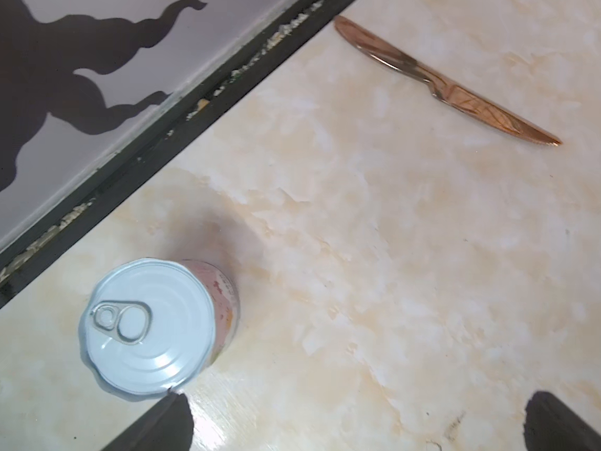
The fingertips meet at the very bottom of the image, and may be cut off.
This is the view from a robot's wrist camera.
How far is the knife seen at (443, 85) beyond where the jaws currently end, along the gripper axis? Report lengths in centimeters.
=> 25 centimeters.
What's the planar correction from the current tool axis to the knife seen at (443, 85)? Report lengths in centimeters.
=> Right by 8 centimeters / up by 5 centimeters.
